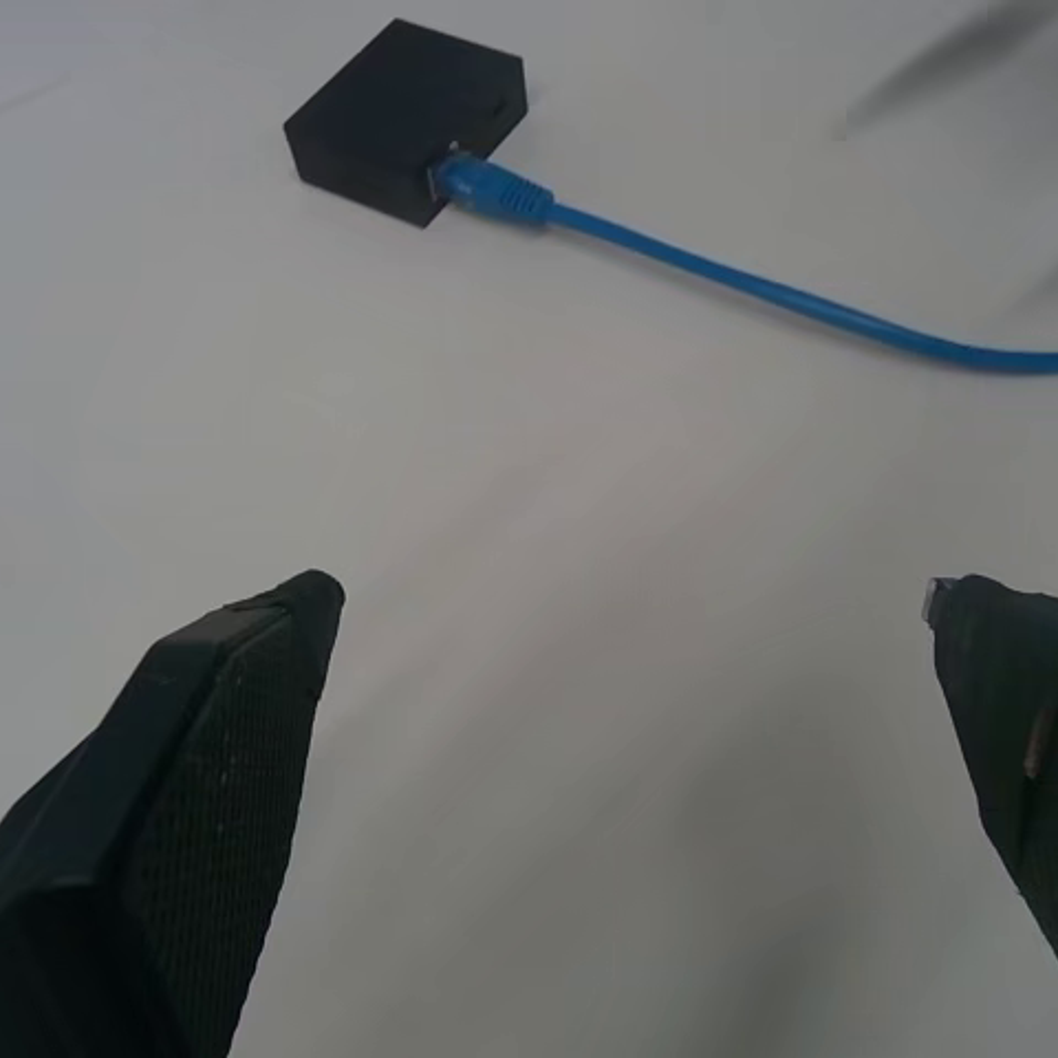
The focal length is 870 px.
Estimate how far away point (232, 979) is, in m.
0.07
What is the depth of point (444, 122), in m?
0.23
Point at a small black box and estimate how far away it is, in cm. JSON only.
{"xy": [419, 98], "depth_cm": 23.3}
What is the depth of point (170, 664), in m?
0.07
